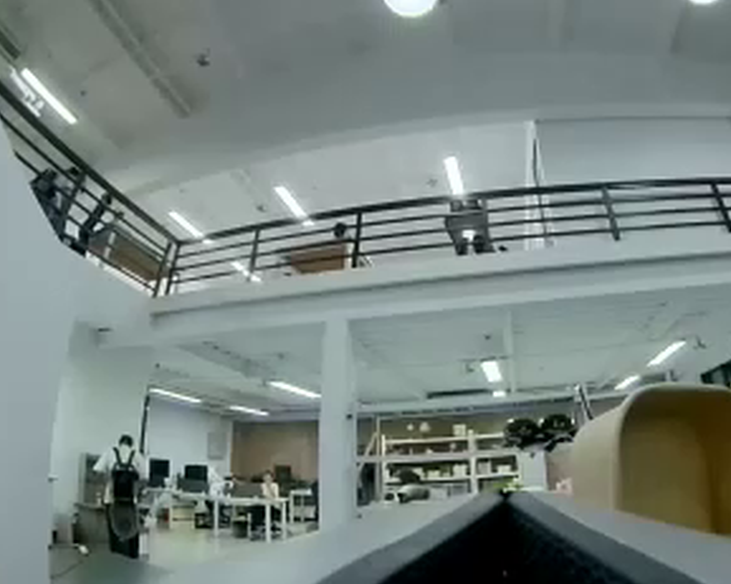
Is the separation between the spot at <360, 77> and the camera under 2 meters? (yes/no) no
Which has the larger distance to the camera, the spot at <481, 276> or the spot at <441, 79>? spot at <441, 79>
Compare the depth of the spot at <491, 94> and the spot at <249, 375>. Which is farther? spot at <249, 375>
